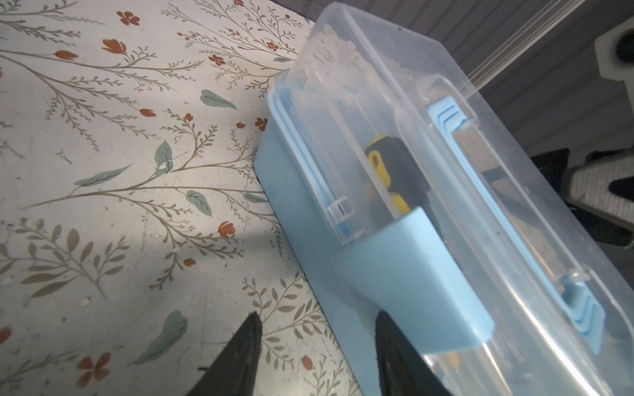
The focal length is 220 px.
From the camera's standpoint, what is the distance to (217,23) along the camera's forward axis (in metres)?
0.258

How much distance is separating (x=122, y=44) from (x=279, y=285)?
0.745 feet

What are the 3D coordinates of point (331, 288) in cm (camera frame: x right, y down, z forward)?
(0.9, 5.8, 15.2)

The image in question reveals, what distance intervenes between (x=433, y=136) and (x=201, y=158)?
0.536ft

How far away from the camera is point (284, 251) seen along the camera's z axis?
0.177 metres

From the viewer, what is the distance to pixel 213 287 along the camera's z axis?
0.471 ft

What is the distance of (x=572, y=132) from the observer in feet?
1.635

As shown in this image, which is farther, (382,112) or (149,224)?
(149,224)

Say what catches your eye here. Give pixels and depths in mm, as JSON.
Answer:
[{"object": "blue latch", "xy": [412, 274], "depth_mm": 87}]

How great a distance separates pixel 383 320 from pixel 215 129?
0.188 meters

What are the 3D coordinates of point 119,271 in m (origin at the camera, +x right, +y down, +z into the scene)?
(-0.112, 0.039, 0.125)

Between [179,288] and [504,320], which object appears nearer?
[504,320]

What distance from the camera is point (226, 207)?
6.70 inches

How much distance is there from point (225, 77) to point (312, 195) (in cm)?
17.5

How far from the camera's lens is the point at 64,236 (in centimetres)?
12.0

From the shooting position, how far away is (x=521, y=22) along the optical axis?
0.533 metres

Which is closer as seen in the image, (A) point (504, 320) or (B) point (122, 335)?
(A) point (504, 320)

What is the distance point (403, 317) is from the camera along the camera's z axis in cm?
9.2
